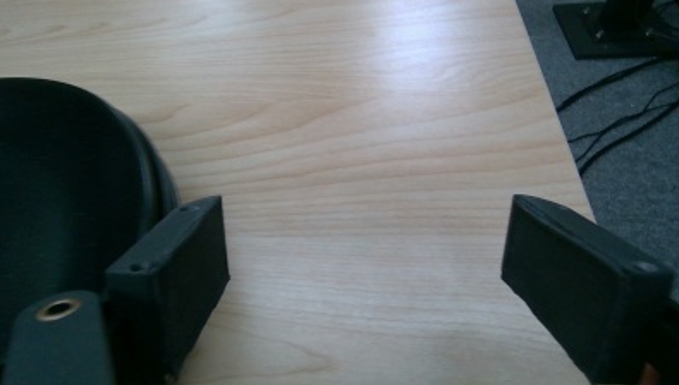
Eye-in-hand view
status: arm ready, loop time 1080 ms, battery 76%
Operator: How far is the spot at <48, 177> located from pixel <361, 384>?
Robot: About 14.5 centimeters apart.
Operator: From the camera, how far is pixel <519, 129>?
Robot: Somewhere near 18.2 centimeters.
Operator: Which is the closer of the two, pixel <660, 305> or pixel <473, 366>?
Robot: Pixel <660, 305> is closer to the camera.
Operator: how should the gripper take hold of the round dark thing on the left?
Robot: pinch it gently by its rim
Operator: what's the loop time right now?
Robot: 1080 ms
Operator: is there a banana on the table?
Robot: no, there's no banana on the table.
Operator: At what distance from the camera does the spot at <48, 177> appear?
Robot: Somewhere near 14.8 centimeters.
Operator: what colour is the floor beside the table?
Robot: the floor is grey.
